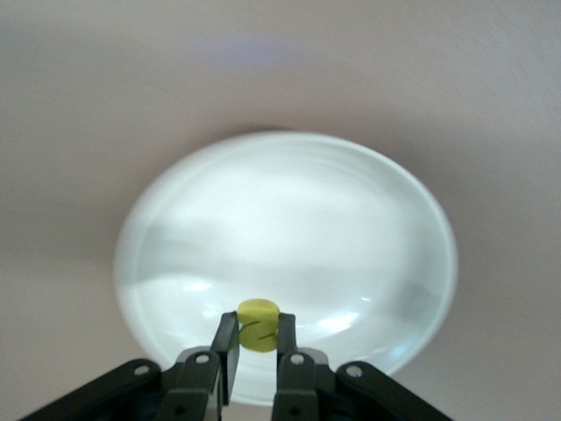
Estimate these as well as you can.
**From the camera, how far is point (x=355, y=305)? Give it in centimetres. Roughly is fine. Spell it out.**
Twenty-three centimetres.

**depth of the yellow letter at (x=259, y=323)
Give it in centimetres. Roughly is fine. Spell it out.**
Fifteen centimetres.

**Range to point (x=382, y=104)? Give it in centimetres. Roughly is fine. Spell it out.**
Nineteen centimetres.

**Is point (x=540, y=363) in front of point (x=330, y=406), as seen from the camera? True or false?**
False.

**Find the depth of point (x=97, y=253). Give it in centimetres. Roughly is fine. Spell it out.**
Twenty-two centimetres.

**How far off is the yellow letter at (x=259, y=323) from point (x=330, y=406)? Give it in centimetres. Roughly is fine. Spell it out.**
Five centimetres.

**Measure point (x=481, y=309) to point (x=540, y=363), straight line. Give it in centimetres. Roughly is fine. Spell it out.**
Eight centimetres.

